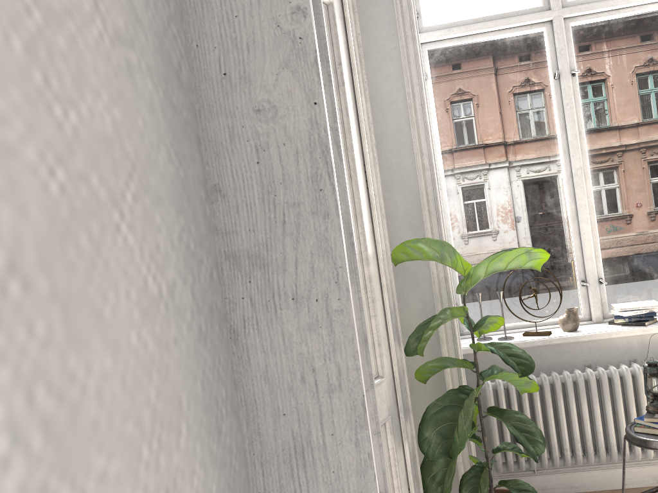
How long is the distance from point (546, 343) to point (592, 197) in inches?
38.2

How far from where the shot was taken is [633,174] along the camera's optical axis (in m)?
3.52

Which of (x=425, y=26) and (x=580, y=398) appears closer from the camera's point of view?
(x=580, y=398)

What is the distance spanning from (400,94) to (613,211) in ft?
5.10

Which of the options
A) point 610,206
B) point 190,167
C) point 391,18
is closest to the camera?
point 190,167

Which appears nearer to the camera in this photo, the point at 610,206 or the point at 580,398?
the point at 580,398

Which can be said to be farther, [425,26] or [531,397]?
[425,26]

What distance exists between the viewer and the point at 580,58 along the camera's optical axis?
11.6 ft

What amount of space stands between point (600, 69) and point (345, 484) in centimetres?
390

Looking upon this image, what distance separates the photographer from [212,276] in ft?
0.73

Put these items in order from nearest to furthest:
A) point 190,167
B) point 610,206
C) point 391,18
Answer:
1. point 190,167
2. point 391,18
3. point 610,206

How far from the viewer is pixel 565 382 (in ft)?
10.6

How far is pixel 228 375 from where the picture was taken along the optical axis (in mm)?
224

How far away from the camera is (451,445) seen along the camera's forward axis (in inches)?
96.6

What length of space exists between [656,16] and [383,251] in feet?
8.05

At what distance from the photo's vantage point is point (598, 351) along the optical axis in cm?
335

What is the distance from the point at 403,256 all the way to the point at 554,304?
1462 millimetres

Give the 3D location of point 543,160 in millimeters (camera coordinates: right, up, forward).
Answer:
(1347, 574, 3581)

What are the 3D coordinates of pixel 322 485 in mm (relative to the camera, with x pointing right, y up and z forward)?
(-3, -94, 228)

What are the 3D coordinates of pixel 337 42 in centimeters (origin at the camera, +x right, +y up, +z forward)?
(3, 88, 240)

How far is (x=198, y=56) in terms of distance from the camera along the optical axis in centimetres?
23

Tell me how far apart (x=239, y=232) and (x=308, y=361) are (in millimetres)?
59

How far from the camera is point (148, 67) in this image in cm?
19
